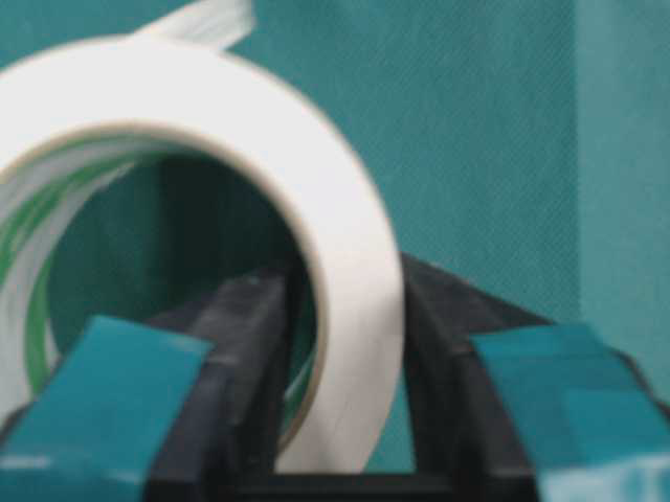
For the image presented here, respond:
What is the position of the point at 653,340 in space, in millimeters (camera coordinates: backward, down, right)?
(-165, 23, 82)

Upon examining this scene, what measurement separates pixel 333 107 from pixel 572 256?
69mm

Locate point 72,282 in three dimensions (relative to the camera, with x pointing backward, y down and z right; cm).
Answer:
(-16.3, 0.9, -6.1)

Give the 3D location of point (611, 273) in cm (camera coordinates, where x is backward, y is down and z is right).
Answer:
(-16.4, 0.7, 7.1)

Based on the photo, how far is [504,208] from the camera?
0.163 m

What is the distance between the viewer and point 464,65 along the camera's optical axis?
0.161 metres

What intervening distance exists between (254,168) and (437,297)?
0.042 m

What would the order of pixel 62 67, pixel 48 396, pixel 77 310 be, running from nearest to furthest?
pixel 48 396
pixel 62 67
pixel 77 310

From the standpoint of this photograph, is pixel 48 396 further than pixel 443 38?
No

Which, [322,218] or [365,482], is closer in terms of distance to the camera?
[365,482]

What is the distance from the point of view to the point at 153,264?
0.159 metres

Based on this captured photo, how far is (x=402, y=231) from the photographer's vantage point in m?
0.161

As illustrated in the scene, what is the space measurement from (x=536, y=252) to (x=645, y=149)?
0.123 feet

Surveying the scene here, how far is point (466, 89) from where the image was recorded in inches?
6.36

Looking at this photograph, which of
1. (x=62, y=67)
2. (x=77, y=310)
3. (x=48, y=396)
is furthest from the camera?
(x=77, y=310)

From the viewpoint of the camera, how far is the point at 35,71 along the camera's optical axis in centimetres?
12.0

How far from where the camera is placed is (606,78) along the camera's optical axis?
0.163 metres

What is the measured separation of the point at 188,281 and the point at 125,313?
17 mm

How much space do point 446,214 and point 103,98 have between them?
84 mm

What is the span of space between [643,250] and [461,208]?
0.047 meters

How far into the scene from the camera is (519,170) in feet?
0.534

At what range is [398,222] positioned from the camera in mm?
161

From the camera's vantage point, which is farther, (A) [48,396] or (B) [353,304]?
(B) [353,304]
